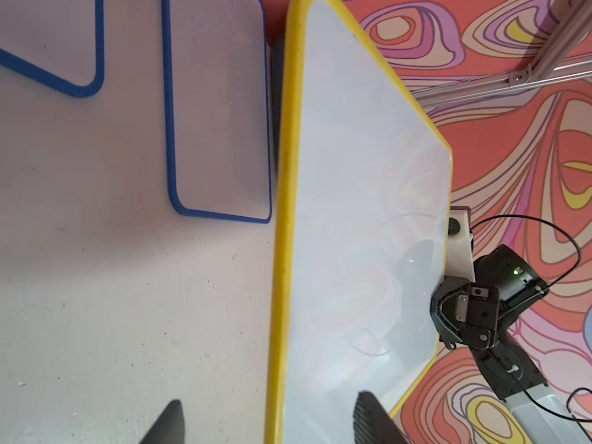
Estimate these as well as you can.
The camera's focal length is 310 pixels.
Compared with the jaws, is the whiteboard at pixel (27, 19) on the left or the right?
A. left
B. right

A. left

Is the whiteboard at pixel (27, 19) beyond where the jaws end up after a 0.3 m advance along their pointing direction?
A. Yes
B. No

B. No

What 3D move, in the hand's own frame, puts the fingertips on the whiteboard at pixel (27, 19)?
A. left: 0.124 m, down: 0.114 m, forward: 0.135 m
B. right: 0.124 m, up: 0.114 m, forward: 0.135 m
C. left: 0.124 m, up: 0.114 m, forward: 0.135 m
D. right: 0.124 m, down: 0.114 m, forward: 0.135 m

C. left: 0.124 m, up: 0.114 m, forward: 0.135 m

